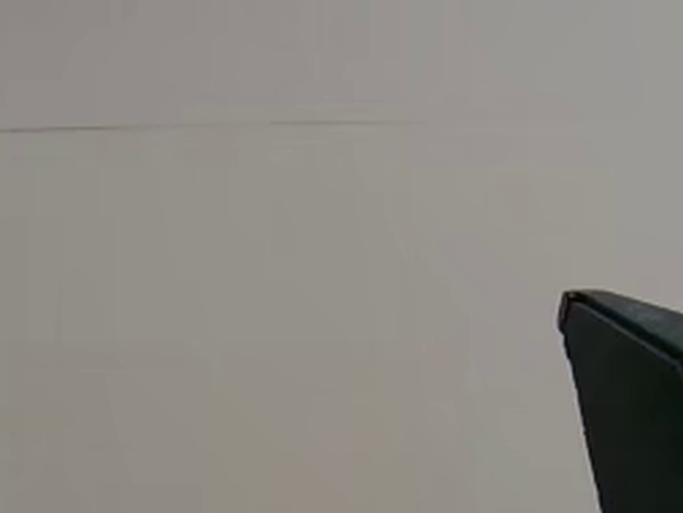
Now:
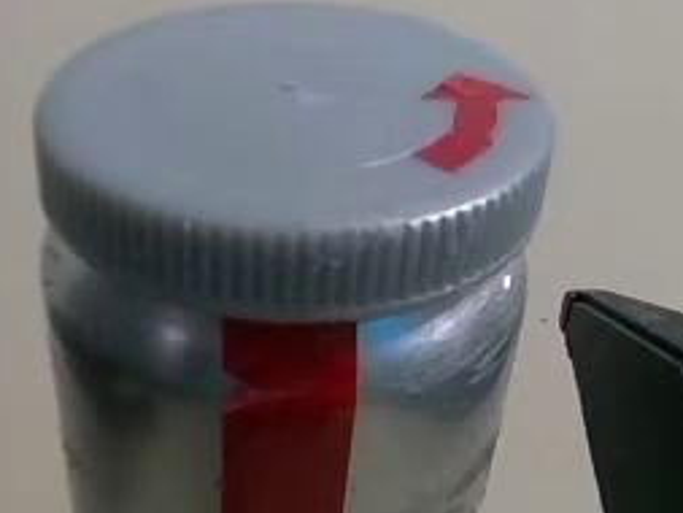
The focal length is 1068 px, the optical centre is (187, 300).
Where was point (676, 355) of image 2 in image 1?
on the gripper
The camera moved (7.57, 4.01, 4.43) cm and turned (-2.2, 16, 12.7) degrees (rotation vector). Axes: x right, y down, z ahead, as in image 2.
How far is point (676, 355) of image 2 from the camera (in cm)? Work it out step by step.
Same point in image 1: it moves with the camera, so can't triangulate
Depth by eye ~ 10.0 cm
